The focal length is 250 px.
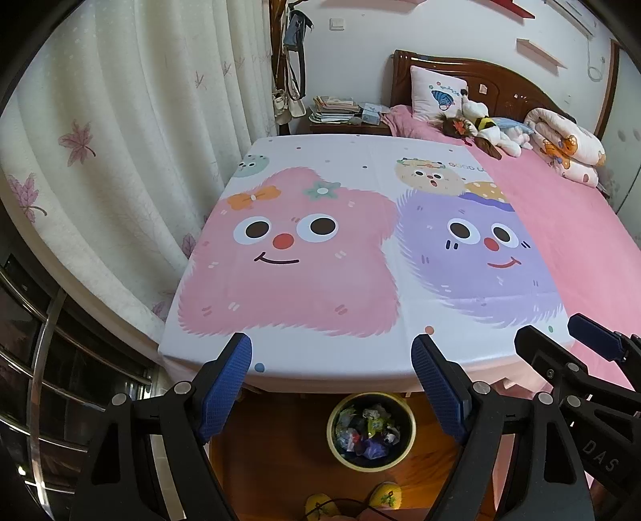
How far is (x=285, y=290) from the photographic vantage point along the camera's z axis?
0.361m

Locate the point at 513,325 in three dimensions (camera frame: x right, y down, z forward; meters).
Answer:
(0.285, 0.077, 0.296)

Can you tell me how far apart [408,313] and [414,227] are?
18.1 cm

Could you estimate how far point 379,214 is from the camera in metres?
0.457

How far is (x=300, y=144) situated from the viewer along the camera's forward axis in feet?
2.192

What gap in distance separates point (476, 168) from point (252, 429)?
1163 mm

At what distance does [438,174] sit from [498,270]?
31.3cm

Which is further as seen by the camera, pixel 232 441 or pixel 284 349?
pixel 232 441

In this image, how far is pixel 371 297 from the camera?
349 mm

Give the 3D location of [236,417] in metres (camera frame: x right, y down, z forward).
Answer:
(-0.351, 0.550, 0.801)

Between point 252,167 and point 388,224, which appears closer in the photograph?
point 388,224

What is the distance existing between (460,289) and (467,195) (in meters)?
0.283

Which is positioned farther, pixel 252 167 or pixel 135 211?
pixel 252 167

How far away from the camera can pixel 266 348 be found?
310 mm

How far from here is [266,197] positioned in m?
0.501

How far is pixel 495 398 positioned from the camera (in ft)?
0.235

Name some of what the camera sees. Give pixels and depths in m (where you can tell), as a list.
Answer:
- metal railing (43,360)
- round yellow-rimmed bin (371,430): 0.680 m
- cartoon-printed tablecloth (360,353): 0.304 m

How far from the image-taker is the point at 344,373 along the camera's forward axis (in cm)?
29.7
